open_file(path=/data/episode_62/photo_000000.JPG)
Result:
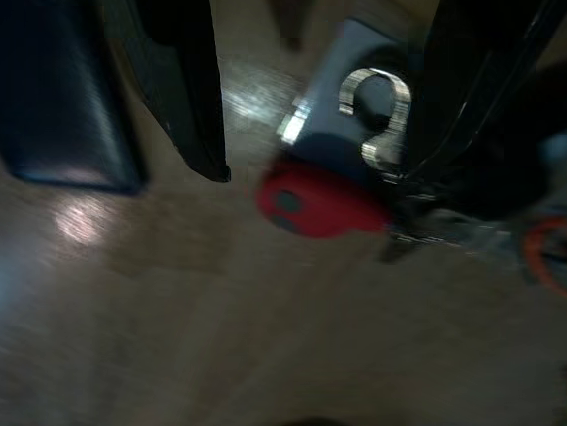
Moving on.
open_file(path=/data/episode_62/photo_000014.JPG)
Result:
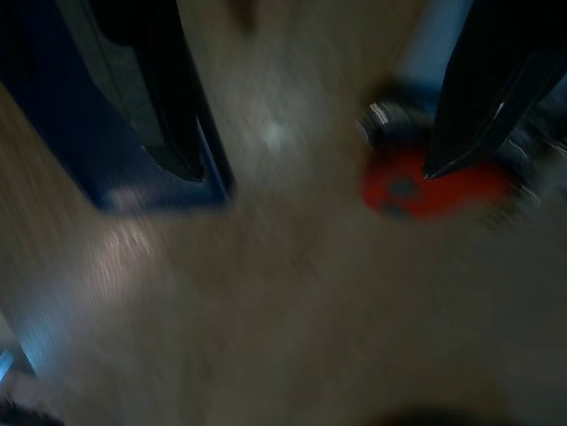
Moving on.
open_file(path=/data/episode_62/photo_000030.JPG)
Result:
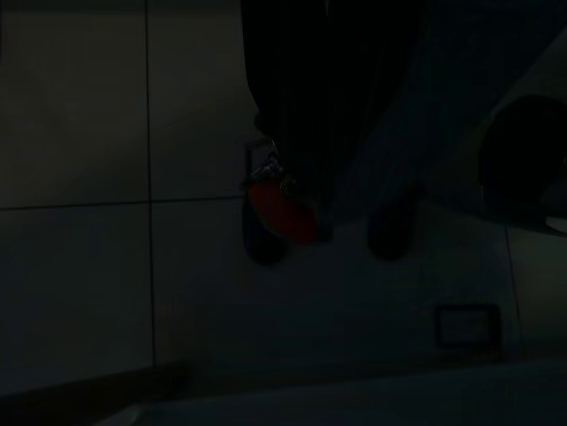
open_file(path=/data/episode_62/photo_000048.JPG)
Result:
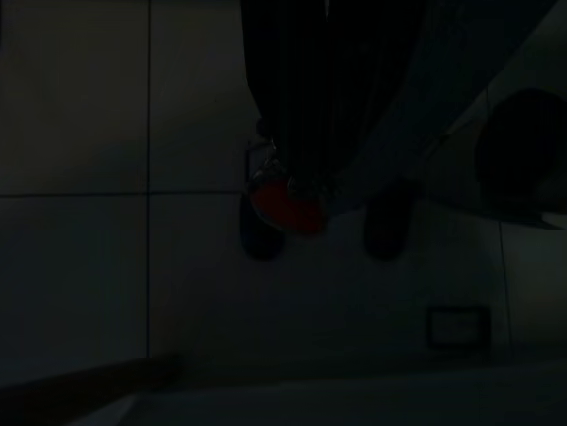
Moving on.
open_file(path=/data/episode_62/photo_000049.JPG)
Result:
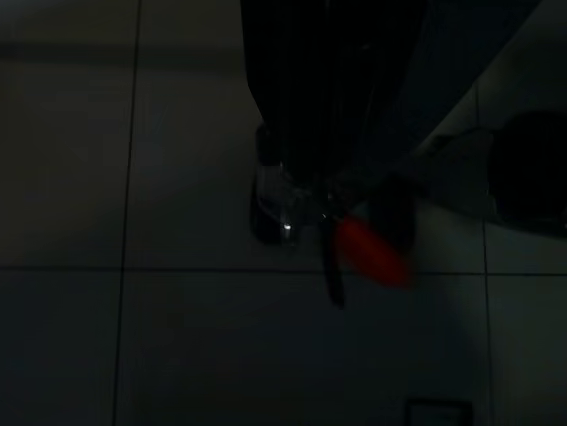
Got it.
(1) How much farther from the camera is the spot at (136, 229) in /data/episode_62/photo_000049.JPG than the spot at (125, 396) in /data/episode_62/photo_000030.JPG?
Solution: 21.6 centimeters
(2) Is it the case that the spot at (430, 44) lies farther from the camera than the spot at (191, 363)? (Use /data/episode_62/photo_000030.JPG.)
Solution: no
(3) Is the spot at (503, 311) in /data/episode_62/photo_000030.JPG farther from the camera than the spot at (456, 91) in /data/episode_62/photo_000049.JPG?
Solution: yes
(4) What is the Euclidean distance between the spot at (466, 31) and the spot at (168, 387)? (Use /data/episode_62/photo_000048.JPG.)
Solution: about 54.0 centimeters
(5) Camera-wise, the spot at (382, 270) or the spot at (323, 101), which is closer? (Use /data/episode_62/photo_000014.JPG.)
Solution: the spot at (323, 101)
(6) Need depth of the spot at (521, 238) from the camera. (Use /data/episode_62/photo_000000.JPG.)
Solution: about 16.4 centimeters
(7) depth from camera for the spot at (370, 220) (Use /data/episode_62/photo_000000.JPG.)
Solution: about 15.5 centimeters
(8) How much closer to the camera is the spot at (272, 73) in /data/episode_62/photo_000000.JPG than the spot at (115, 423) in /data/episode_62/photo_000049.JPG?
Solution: 43.3 centimeters
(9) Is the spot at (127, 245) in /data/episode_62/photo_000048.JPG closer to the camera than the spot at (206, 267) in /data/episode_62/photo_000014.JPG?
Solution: no
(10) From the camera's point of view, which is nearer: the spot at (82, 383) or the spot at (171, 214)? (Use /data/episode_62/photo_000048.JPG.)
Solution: the spot at (82, 383)
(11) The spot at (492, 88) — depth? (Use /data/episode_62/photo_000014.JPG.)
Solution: about 7.7 centimeters
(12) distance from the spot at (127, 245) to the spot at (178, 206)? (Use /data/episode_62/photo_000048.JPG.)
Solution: about 9.6 centimeters
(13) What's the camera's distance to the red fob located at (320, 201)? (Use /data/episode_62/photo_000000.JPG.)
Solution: about 15.3 centimeters
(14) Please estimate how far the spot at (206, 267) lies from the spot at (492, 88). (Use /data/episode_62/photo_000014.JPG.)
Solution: about 18.1 centimeters
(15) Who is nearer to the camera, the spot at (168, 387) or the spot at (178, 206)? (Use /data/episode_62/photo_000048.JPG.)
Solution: the spot at (168, 387)
